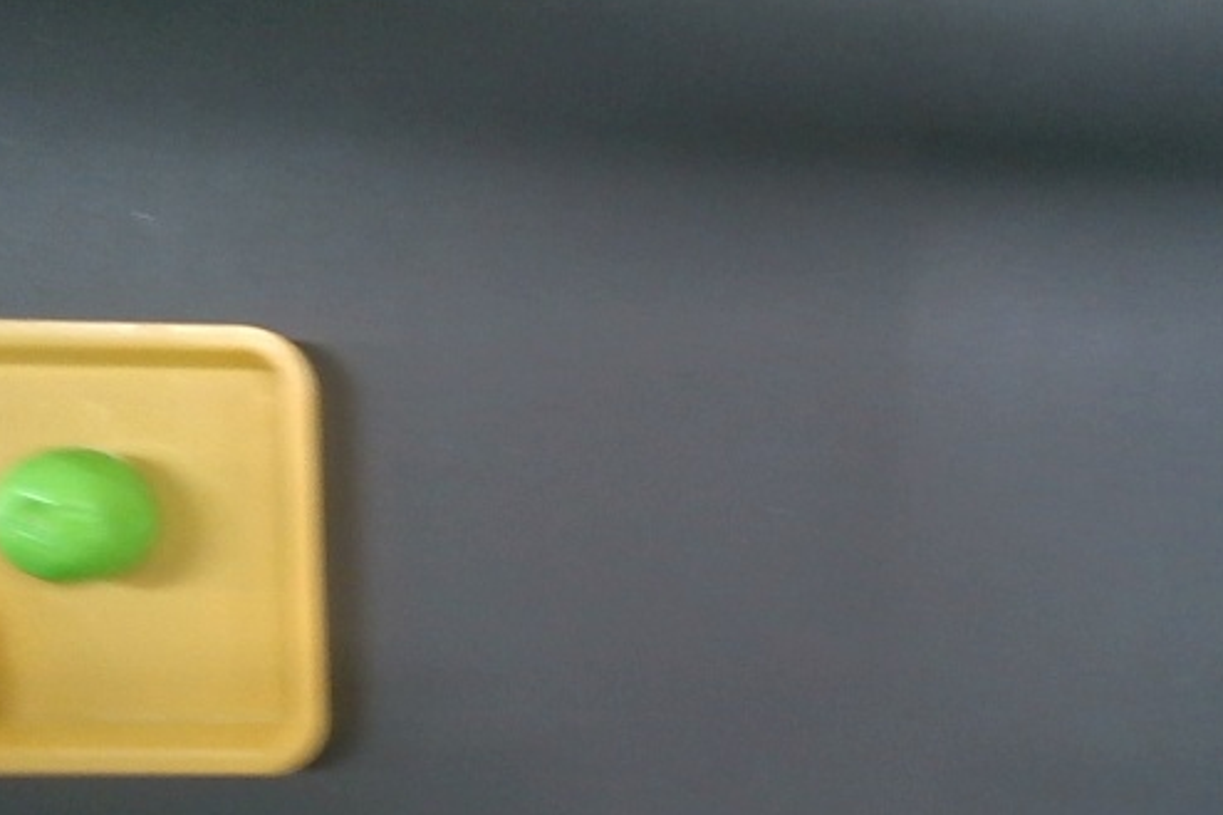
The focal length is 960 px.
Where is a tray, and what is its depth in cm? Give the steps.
Pixel: (181, 665)
Opposite edges: (118, 325), (118, 771)
Span in pixels = 771 − 325 = 446 px
True span ≈ 26.3 cm
Depth = focal length × true span / span in pixels = 960 × 26.3 / 446 = 56.6 cm
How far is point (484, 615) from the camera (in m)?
0.598
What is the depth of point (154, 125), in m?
0.553
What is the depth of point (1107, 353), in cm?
60.0
